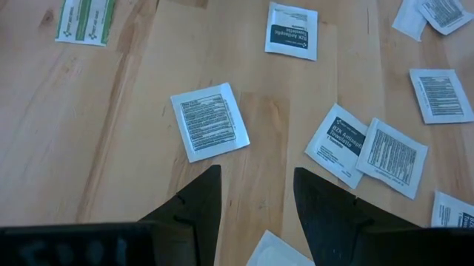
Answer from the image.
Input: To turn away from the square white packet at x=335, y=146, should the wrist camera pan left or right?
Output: left
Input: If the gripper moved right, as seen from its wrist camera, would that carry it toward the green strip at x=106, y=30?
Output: no
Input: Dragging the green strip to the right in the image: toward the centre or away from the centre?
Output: toward the centre
